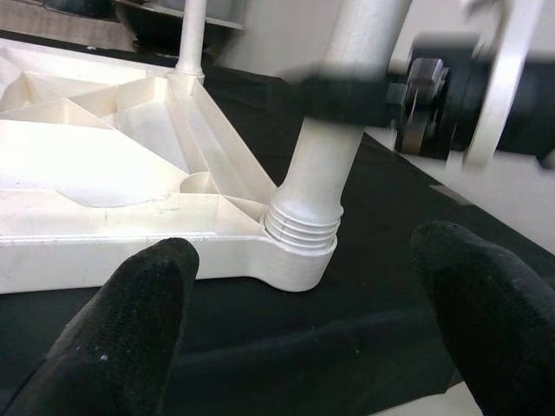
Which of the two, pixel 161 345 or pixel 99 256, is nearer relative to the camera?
pixel 161 345

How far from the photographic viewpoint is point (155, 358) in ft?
0.23

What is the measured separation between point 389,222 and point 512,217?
29.6 centimetres

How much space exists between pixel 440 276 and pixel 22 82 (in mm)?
432

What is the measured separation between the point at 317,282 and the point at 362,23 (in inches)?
6.56

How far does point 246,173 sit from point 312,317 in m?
0.14

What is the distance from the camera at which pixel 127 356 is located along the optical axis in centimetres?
6.0

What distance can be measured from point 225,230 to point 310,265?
61mm

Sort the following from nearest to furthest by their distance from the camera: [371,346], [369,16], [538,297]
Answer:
[538,297] < [369,16] < [371,346]

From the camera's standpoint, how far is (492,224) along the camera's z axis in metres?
0.48

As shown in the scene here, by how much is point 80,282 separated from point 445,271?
19.5 centimetres

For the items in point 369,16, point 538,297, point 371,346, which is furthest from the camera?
point 371,346

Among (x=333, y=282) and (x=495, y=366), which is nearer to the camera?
(x=495, y=366)

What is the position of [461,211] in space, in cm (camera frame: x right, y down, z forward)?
(25.8, 0.5, 49.4)

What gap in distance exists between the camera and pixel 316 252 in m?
0.23

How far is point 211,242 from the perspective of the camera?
0.729 ft

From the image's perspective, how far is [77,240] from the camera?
0.637ft

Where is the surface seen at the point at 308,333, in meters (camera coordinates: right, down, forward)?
(0.019, 0.079, 0.223)

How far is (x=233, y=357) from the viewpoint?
0.648 ft

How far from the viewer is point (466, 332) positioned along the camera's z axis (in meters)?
0.07

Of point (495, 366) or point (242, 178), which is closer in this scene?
point (495, 366)

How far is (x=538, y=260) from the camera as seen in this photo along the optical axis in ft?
1.38

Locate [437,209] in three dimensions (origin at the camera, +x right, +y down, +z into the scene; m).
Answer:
(0.216, 0.002, 0.476)
